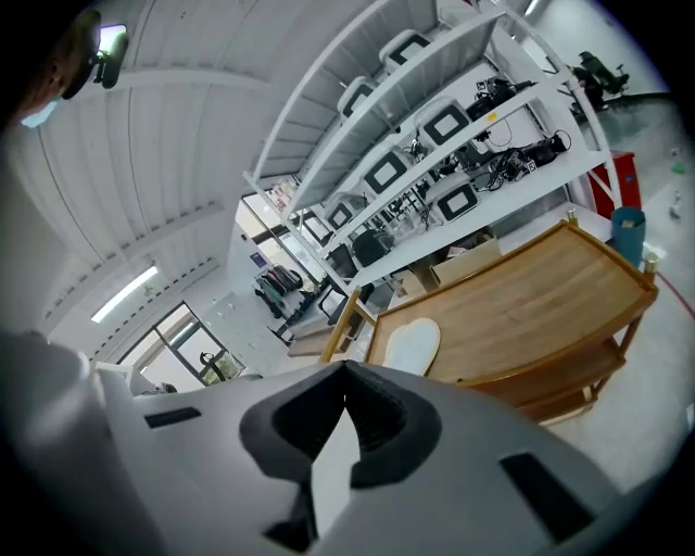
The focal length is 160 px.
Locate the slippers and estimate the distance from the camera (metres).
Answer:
[415,345], 0.328 metres

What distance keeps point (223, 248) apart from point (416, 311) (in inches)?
161.51

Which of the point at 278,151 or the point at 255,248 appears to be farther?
the point at 255,248

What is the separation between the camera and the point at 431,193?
2.780ft

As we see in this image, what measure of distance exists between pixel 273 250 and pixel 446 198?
16.707 ft

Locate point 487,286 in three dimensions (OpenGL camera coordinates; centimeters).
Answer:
(34.0, -0.7, -32.4)

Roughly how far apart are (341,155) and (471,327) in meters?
1.215

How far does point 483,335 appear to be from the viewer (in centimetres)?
25.6

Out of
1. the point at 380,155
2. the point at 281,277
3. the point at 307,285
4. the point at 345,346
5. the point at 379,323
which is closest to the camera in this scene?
the point at 379,323

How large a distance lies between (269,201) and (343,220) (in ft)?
2.004

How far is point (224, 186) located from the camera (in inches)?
75.22

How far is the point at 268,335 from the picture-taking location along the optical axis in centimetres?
340.2

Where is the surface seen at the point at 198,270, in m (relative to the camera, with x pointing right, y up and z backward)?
(-3.463, 0.286, -3.088)

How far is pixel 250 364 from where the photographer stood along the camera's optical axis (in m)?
2.922

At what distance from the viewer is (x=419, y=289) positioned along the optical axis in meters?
1.130

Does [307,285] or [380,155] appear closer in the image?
[380,155]

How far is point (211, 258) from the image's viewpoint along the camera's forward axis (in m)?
3.374

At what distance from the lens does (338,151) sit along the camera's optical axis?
2.877 feet
